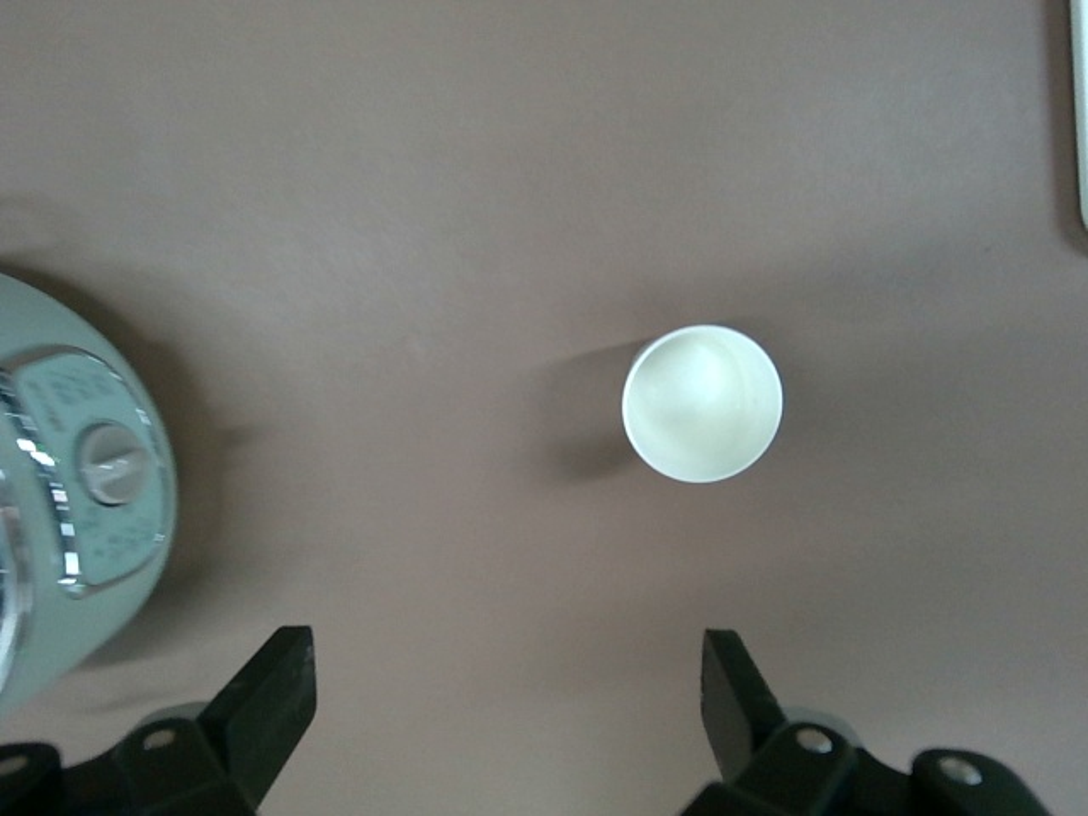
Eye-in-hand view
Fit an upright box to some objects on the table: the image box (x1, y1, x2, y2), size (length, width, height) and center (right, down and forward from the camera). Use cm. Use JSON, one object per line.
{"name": "white cup", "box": [622, 325, 784, 483], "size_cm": [7.8, 6.7, 7.4], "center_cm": [8.4, -0.7, 36.3]}

